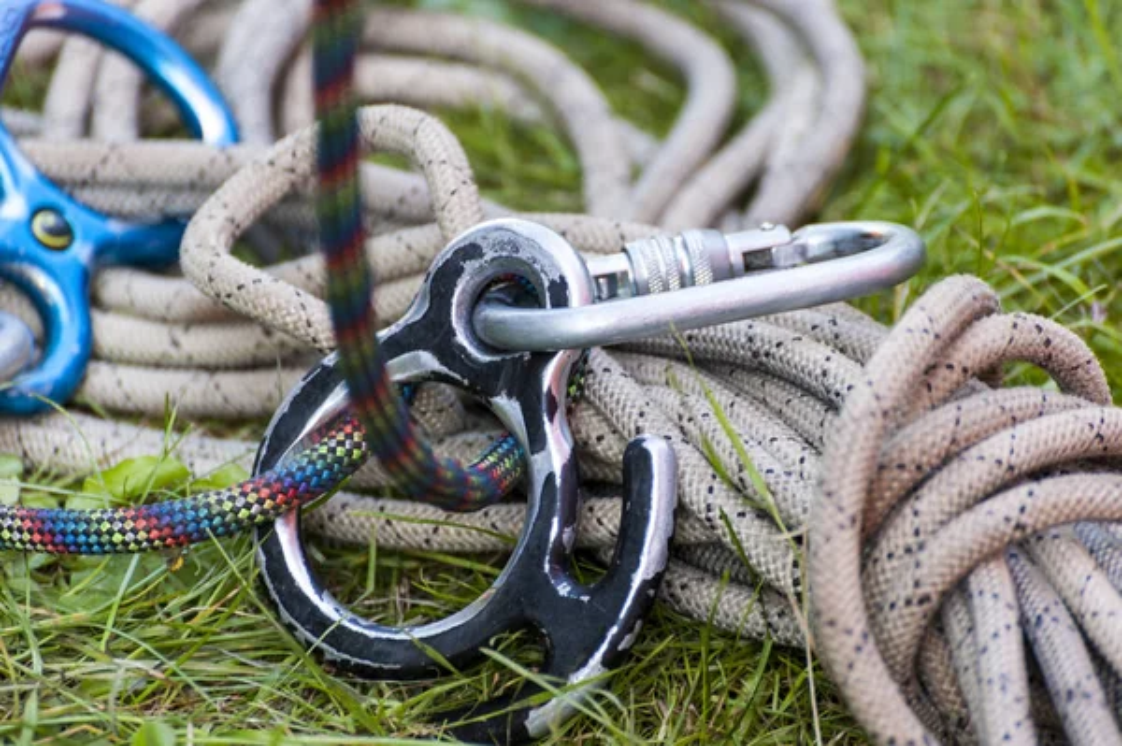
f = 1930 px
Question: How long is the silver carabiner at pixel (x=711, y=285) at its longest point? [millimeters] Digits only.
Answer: 103

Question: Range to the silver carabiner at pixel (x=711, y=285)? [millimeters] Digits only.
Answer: 429

